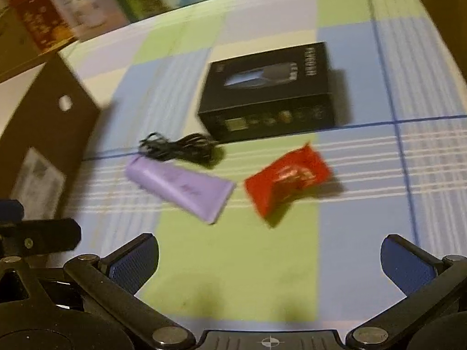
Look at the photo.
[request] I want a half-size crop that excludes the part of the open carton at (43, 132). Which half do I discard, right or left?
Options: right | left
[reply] left
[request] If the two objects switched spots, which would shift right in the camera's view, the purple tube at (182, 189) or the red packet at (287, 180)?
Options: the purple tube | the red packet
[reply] the purple tube
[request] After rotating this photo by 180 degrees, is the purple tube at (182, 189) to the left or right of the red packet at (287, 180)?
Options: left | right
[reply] right
